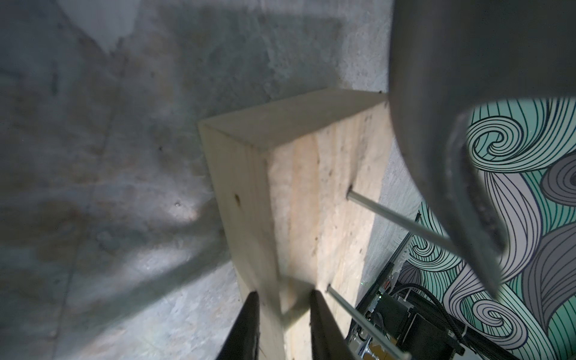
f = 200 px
Distance from the claw tips to the block at (311,192) is estimated at 0.057 m.
